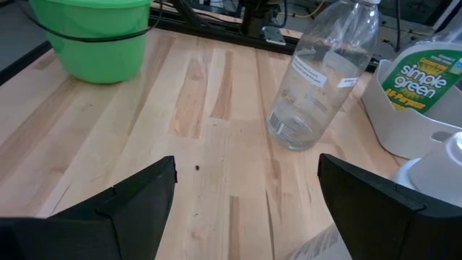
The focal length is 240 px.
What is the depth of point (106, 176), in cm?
25.3
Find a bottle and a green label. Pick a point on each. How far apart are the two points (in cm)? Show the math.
Bottle: pixel (333, 54), depth ≈ 24.5 cm
Green label: pixel (427, 72), depth ≈ 39.5 cm
Gap across the image ≈ 22.8 cm
Depth gap = 39.5 - 24.5 = 15.0 cm
Distance = √(gap across the image² + depth gap²) = √(22.8² + 15.0²) = 27.3 cm
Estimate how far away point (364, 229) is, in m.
0.08
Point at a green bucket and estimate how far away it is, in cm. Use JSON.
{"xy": [102, 62], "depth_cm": 32.0}
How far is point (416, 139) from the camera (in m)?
0.35
